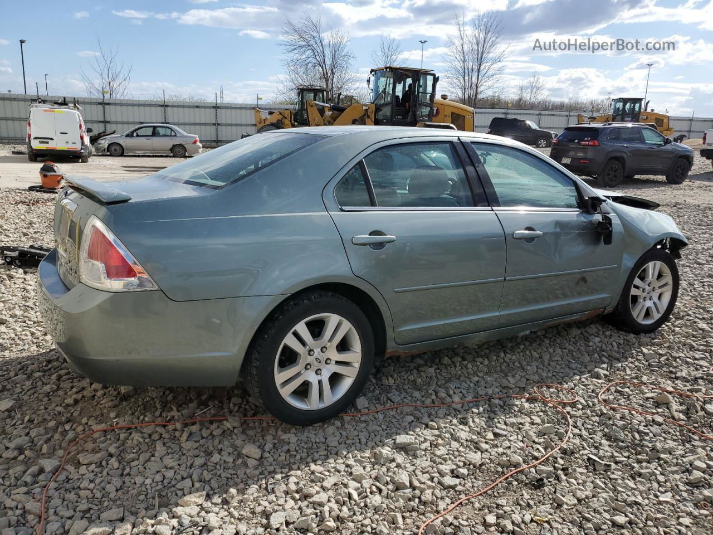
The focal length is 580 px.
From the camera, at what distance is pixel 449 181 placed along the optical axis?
11.7 ft

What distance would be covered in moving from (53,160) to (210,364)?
20.2m

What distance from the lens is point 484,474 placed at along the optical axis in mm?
2820

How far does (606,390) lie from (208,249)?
8.65 ft

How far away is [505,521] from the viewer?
249cm

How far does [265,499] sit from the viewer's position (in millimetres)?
2576

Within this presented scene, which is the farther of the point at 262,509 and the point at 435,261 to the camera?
the point at 435,261

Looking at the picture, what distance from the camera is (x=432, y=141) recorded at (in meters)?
3.59

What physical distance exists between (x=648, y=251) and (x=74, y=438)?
4.10 m

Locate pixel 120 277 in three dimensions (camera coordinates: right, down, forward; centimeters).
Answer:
(-104, 4, 256)

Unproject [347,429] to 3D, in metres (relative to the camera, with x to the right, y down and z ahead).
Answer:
(-0.05, 0.87, 3.15)

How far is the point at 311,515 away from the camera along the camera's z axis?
248 cm

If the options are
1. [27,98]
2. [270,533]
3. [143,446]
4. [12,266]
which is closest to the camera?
[270,533]

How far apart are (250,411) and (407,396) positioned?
3.11 feet

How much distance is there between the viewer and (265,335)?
2.83 meters

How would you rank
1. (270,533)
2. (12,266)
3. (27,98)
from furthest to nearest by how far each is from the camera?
(27,98), (12,266), (270,533)

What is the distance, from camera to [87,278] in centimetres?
266

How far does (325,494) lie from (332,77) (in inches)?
1579

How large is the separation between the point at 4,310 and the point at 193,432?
2540 millimetres

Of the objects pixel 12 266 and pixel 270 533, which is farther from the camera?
pixel 12 266

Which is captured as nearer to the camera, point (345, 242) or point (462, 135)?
point (345, 242)

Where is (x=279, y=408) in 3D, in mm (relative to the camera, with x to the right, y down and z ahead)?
(-390, 714, 2955)

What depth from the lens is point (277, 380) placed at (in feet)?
9.60
